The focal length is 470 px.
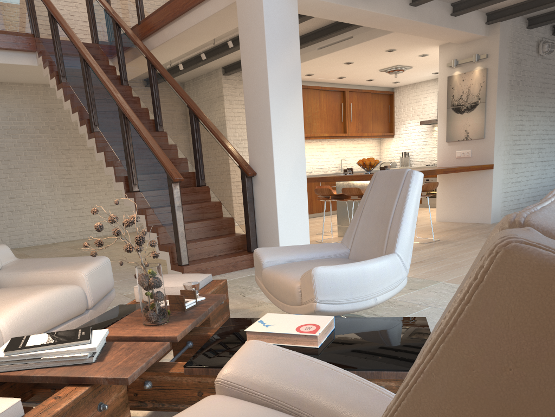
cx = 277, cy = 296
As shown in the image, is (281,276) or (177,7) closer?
(281,276)

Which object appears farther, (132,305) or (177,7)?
(177,7)

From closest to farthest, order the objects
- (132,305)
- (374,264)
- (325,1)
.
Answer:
1. (374,264)
2. (132,305)
3. (325,1)

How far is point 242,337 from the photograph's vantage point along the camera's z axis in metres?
2.07

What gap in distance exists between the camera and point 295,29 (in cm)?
483

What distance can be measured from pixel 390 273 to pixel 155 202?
127 inches

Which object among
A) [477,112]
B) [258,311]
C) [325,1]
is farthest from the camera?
[477,112]

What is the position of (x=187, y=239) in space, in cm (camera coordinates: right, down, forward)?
(-103, -65, 538)

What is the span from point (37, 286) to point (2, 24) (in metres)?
6.07

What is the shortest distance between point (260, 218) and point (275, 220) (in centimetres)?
28

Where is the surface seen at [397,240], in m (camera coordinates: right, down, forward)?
(0.72, -0.34, 2.86)

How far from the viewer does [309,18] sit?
6.05m

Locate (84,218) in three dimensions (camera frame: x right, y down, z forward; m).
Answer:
(-3.85, -1.57, 9.43)

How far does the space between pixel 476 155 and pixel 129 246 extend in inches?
272

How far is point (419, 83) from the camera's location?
1099cm

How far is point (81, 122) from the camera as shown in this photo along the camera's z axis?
249 inches

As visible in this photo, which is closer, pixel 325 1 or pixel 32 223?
pixel 325 1

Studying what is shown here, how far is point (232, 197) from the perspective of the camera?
557cm

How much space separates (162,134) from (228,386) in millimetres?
5947

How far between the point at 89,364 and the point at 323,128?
9.64 m

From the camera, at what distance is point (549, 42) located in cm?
748

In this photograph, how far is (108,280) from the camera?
347 cm

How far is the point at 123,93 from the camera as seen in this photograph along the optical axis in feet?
23.3
